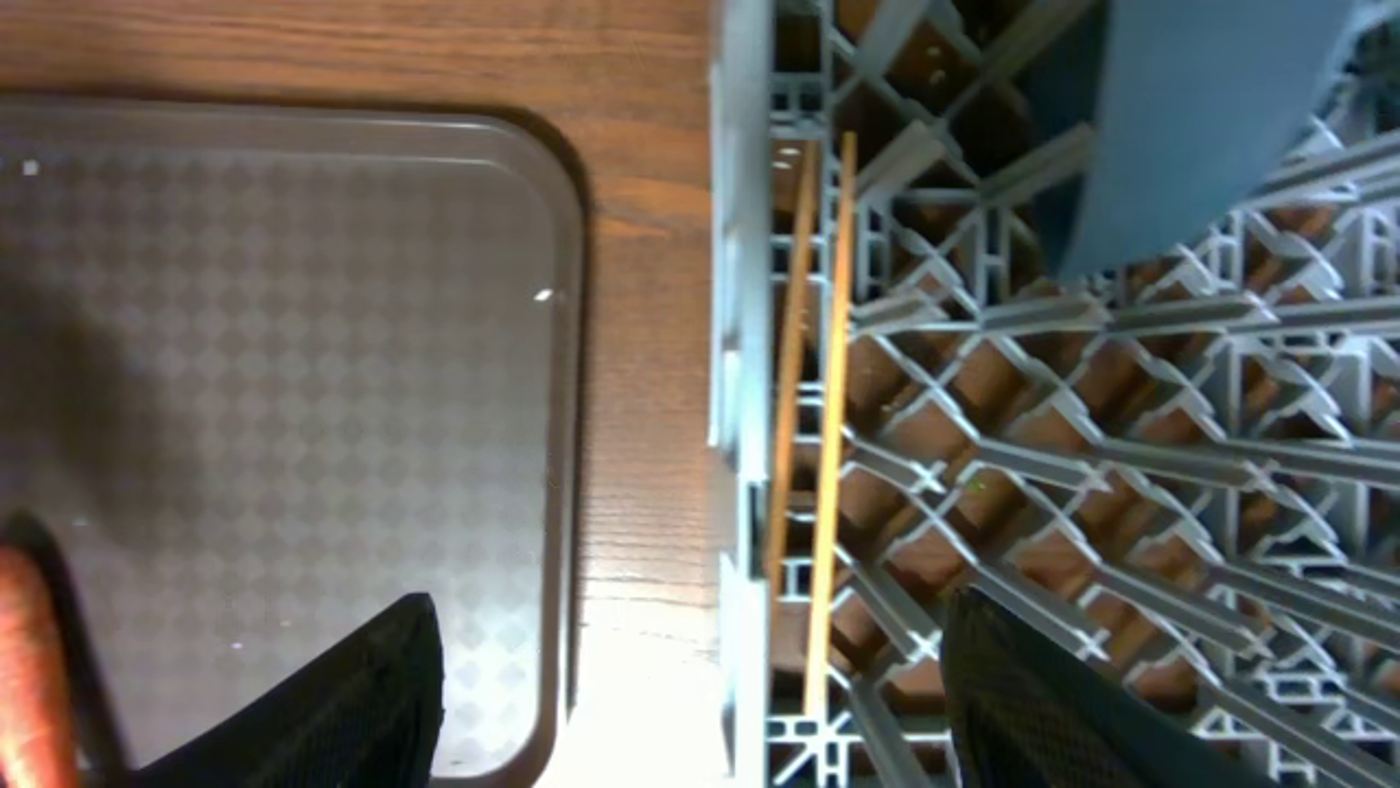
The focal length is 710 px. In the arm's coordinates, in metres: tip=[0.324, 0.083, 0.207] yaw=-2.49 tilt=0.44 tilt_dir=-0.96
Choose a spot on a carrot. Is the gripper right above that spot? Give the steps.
Carrot: at (36, 714)
Spot straight below the gripper: (686, 479)
Error right in the image ≈ -0.267 m
Error up in the image ≈ -0.097 m
Image right, in the arm's axes = (cos(yaw), sin(yaw)) = (cos(-2.49), sin(-2.49)) = (-0.795, -0.606)
Image up, in the arm's axes = (-sin(yaw), cos(yaw)) = (0.606, -0.795)
Move = error right * image right + error up * image up = -0.267 * (-0.795, -0.606) + (-0.097) * (0.606, -0.795) = (0.153, 0.239) m
Target = tip + move = (0.324, 0.083) + (0.153, 0.239) = (0.477, 0.322) m
Distance to move = sqrt(0.153^2 + 0.239^2) = 0.284 m
Lined up (within 0.02 m)? 0.284 >= 0.02, so no
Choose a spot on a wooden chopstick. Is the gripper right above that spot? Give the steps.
Wooden chopstick: at (834, 408)
Spot straight below the gripper: (686, 479)
Error right in the image ≈ 0.059 m
Error up in the image ≈ 0.032 m
Image right, in the arm's axes = (cos(yaw), sin(yaw)) = (cos(-2.49), sin(-2.49)) = (-0.795, -0.606)
Image up, in the arm's axes = (-sin(yaw), cos(yaw)) = (0.606, -0.795)
Move = error right * image right + error up * image up = 0.059 * (-0.795, -0.606) + 0.032 * (0.606, -0.795) = (-0.028, -0.061) m
Target = tip + move = (0.324, 0.083) + (-0.028, -0.061) = (0.296, 0.022) m
Distance to move = sqrt((-0.028)^2 + (-0.061)^2) = 0.067 m
Lined up (within 0.02 m)? 0.067 >= 0.02, so no
